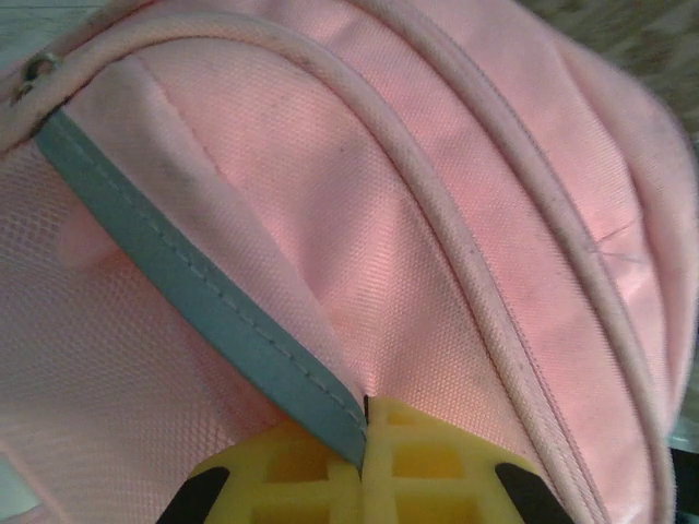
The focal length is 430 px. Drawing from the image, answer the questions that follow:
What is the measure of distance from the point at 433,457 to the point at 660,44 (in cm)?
78.6

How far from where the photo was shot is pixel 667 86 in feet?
2.05

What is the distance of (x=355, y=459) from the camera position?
6.6cm

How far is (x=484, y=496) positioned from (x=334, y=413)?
2.5cm

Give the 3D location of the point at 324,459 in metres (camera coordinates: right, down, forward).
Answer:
(-0.005, 0.032, 0.069)

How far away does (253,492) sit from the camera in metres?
0.06

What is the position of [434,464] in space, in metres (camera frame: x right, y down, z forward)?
(0.014, 0.034, 0.072)

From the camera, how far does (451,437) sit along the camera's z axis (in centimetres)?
7.2

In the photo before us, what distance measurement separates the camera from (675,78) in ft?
2.02

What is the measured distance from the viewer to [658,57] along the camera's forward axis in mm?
626

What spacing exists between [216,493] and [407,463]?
0.03 metres

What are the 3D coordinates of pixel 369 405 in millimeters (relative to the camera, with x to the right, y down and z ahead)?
(3, 28, 84)

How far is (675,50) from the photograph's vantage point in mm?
609

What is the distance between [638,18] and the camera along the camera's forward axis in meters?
0.63

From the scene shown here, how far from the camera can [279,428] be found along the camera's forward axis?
0.07 metres
